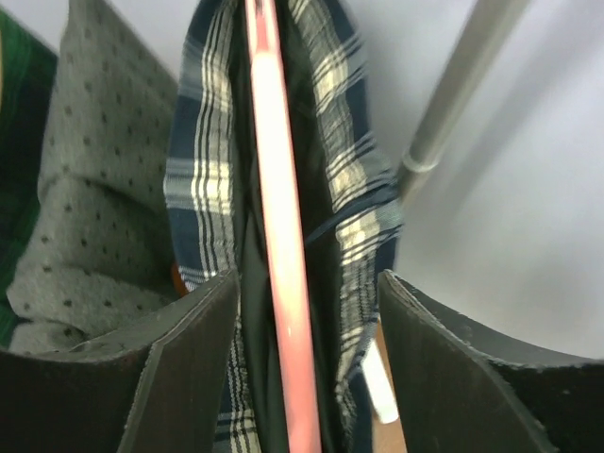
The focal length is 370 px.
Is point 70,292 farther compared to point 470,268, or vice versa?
point 470,268

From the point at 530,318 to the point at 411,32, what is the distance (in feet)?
1.084

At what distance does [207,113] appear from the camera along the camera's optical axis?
0.252 m

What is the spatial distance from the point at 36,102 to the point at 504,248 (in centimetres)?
44.4

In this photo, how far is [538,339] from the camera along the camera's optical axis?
16.66 inches

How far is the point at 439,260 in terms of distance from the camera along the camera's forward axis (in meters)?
0.467

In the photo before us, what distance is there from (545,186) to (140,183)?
314mm

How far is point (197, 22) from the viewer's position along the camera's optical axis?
244 millimetres

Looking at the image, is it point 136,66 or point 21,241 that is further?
point 21,241

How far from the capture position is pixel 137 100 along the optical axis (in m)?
0.280

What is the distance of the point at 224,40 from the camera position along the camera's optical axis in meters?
0.248

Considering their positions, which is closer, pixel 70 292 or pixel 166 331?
pixel 166 331

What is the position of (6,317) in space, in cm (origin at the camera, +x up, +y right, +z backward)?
(-8.0, -28.4, -34.3)

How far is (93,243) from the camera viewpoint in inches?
9.26

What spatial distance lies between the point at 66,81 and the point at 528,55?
0.306 meters

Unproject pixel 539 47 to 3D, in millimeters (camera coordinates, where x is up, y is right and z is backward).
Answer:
(117, 145, -232)

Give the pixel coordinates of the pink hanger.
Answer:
[279,236]

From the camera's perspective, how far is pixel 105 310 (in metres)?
0.216
